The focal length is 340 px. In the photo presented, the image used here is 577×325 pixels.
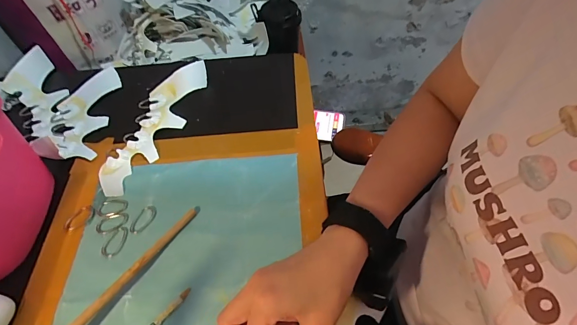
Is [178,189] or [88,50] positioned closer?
[178,189]

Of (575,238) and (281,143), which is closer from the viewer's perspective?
(575,238)

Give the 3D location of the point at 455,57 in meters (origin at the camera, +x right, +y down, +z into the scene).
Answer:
(0.159, -0.099, 0.322)

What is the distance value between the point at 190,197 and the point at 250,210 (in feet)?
0.245

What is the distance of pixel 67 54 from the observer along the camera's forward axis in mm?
731

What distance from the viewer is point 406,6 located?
90.1cm

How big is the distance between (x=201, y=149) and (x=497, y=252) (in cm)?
34.3

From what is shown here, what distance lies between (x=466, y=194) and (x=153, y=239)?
315 mm

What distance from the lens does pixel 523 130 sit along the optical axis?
22.0 cm

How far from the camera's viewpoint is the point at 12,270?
13.92 inches

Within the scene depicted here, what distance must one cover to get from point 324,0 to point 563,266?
0.886m

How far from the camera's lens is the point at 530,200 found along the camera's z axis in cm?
21.0

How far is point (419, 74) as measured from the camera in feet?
3.716

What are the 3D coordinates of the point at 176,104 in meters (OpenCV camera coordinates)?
(-0.163, -0.083, 0.491)

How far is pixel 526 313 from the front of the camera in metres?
0.201

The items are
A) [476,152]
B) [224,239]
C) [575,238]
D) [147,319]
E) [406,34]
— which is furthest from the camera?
[406,34]

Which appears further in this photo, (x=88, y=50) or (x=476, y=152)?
(x=88, y=50)

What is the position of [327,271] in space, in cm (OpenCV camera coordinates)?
(3.1, 8.7, 27.2)

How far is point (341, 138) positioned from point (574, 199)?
38.6 cm

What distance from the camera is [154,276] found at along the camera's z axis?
0.350m

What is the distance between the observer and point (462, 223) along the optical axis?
24.9cm

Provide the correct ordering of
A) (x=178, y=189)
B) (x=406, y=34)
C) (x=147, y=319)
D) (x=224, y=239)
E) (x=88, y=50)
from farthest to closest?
(x=406, y=34)
(x=88, y=50)
(x=178, y=189)
(x=224, y=239)
(x=147, y=319)
